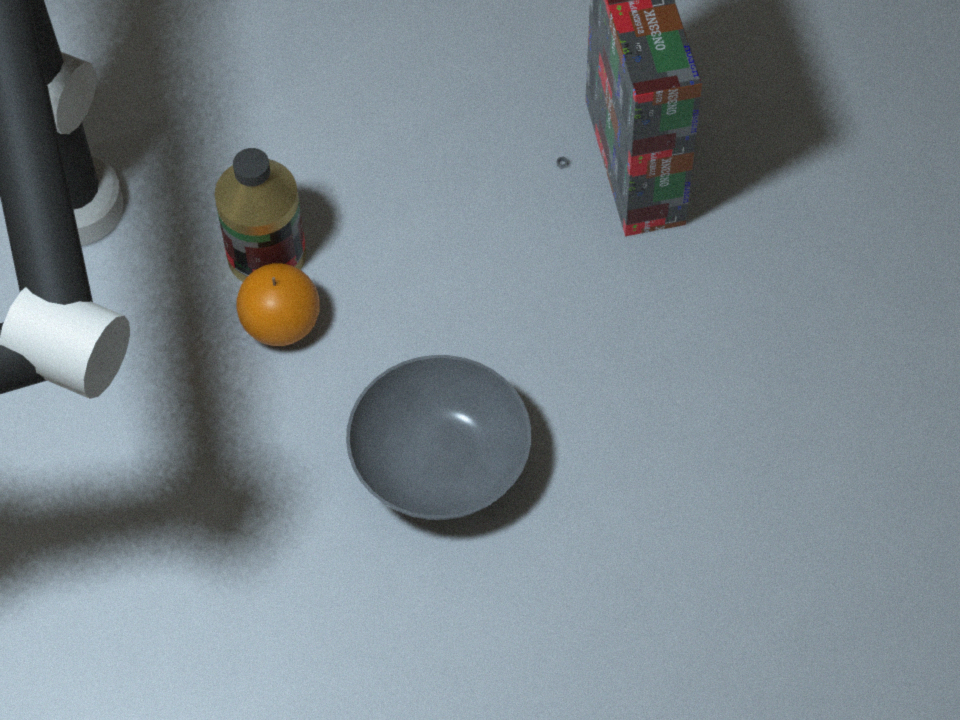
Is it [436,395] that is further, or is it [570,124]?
[570,124]

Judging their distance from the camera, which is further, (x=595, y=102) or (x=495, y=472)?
(x=595, y=102)

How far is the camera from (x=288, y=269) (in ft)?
6.45

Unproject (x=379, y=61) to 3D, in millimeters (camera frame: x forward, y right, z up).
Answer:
(2148, -93, 276)

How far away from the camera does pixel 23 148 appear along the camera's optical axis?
1623mm

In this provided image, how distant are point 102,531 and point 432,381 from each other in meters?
0.30

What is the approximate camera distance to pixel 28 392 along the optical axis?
6.494ft

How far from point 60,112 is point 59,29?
12.26 inches

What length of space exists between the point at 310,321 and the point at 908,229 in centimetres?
53.4

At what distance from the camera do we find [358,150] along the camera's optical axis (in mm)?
2099

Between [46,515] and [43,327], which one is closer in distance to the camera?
[43,327]

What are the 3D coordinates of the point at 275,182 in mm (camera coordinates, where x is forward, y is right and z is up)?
(1940, -170, 148)

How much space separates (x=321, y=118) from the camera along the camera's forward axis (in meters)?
2.12

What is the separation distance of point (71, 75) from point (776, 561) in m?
0.69

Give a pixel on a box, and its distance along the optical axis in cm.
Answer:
[643, 108], 188.6 cm

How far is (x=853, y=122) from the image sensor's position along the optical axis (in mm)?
2107

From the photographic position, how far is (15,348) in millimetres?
1605

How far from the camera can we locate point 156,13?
2.18m

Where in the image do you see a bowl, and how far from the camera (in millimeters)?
(438, 437), 1948 millimeters
